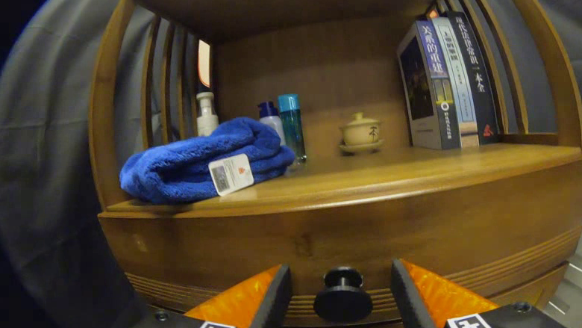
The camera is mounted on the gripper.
Check which of the spot at column 430, row 205 and the spot at column 330, row 140 is farther from the camera.
Answer:
The spot at column 330, row 140
If I'm looking through this camera, how far away is the spot at column 389, row 82 (m)?
Answer:
0.502 meters
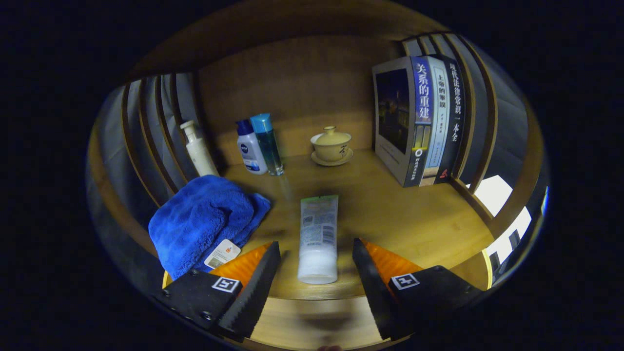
Check which of the spot at column 378, row 85 and the spot at column 369, row 140 is farther from the camera.
Answer:
The spot at column 369, row 140
If I'm looking through this camera, how far away is the spot at column 318, row 99 (m)?
Answer:
0.328 meters
